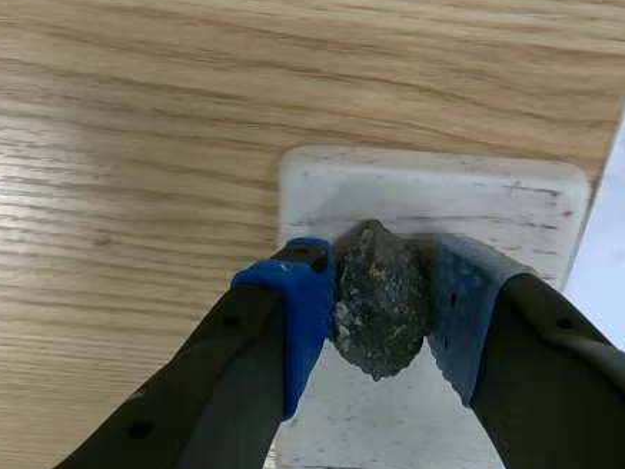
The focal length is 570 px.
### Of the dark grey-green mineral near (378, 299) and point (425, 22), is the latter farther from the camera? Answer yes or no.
No

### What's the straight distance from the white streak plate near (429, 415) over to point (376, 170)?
2.6 inches

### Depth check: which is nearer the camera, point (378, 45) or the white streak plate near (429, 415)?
Point (378, 45)

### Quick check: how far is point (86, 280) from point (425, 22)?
3.8 inches

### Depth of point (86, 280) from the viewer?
5.3 inches

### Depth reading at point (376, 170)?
4.2 inches

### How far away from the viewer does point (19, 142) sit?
4.7 inches

